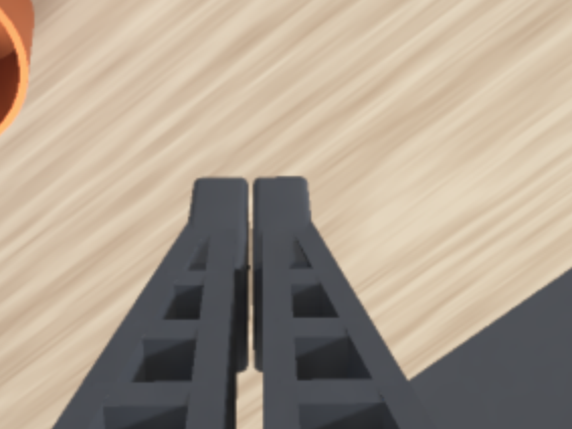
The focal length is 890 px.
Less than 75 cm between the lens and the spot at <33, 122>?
Yes.

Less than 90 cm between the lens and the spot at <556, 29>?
Yes.

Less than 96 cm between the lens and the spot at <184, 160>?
Yes.

